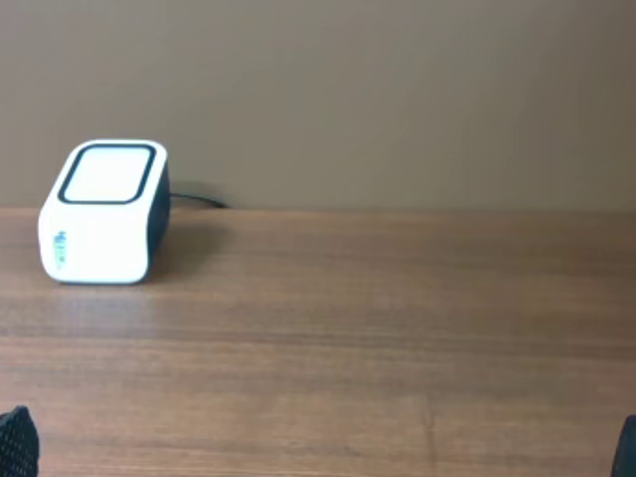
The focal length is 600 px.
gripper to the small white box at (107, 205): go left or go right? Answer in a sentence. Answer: I'm going with left.
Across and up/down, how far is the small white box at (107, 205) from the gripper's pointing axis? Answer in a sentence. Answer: Move the gripper 181 millimetres left and 117 millimetres down.
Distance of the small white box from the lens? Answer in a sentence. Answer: That's 488 millimetres.
